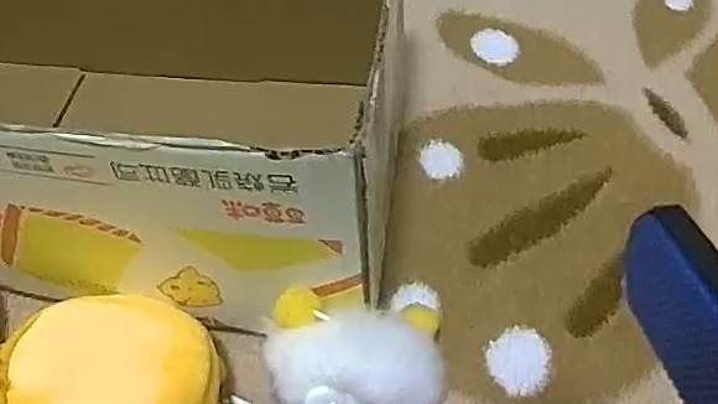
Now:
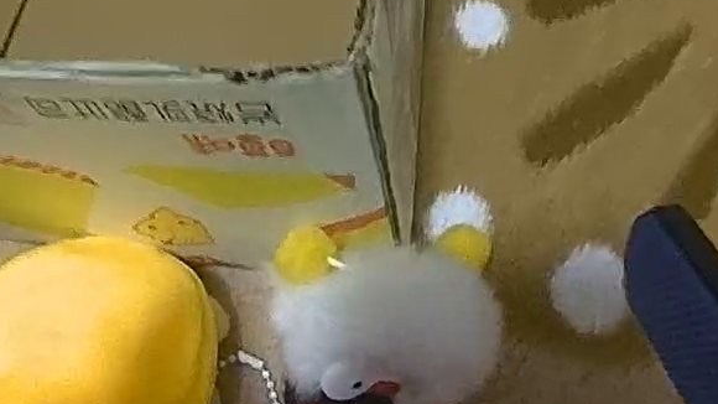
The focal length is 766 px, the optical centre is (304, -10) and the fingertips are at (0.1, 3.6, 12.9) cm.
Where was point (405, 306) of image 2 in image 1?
[375, 349]
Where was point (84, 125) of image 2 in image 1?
[150, 189]
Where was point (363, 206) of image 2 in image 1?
[346, 271]
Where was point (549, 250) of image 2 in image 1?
[485, 331]
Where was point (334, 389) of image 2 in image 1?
out of view
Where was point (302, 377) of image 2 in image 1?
[289, 401]
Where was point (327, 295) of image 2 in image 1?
[314, 336]
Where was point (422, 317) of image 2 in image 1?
[388, 359]
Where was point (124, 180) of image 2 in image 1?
[165, 239]
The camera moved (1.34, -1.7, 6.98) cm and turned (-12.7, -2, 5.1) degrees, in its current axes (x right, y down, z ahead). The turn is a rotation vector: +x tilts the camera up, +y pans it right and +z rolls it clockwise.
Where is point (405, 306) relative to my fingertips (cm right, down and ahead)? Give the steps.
In image 1: (375, 349)
Lens distortion: too large to triangulate
Depth ~ 17.4 cm
Right of the camera ~ 2.5 cm
Down from the camera ~ 7.7 cm
Offset = (right, down, depth) - fingertips = (2.5, 7.7, 17.4) - (0.1, 3.6, 12.9) = (2.4, 4.1, 4.5) cm
Between the fingers? no
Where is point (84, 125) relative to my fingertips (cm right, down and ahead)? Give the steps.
In image 1: (150, 189)
Lens distortion: small
With the camera's turn undone = (150, 189) rotated by (12.7, 2, -5.1) degrees = (192, 26)
Disparity in x = 192 - 84 = 108 px
Pixels from centre = 192 - 304 = -112 px
Depth = (focal length * move right - pixels from centre * move ahead) / disparity = (766 * 1.34 - (-112) * 6.98) / 108 = (1026.44 - (-781.76)) / 108 = 1808.2 / 108 = 16.7 cm
Right of the camera ~ -5.0 cm
Down from the camera ~ 3.1 cm
Offset = (right, down, depth) - fingertips = (-5.0, 3.1, 16.7) - (0.1, 3.6, 12.9) = (-5.1, -0.5, 3.8) cm
Between the fingers? no
